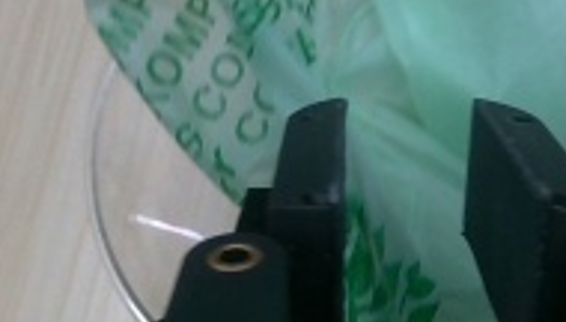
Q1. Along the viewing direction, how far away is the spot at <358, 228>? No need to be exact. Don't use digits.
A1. twelve centimetres

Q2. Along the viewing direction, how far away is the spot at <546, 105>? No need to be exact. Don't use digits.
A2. thirteen centimetres

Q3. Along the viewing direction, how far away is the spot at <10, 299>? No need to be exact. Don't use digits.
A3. thirty-seven centimetres

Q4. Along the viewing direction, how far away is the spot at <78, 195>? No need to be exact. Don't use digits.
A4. thirty-eight centimetres

